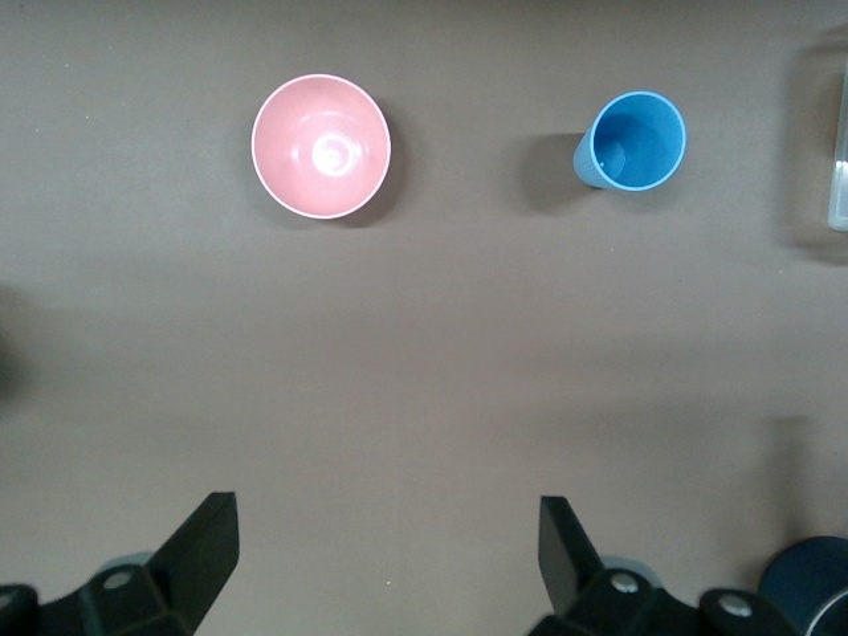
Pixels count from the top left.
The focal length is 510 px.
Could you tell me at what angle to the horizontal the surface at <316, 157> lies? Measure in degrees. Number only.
11
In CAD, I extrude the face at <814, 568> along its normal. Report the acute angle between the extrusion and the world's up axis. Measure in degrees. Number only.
84
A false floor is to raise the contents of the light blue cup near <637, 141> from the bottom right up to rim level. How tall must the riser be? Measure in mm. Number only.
99
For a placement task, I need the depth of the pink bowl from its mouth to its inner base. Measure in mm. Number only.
40
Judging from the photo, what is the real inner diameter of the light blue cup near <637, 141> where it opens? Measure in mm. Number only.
76
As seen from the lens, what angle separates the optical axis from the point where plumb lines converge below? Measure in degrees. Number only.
8
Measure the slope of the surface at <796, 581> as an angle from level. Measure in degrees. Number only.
84
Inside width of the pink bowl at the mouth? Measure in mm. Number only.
126
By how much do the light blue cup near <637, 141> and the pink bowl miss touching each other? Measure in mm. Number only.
179
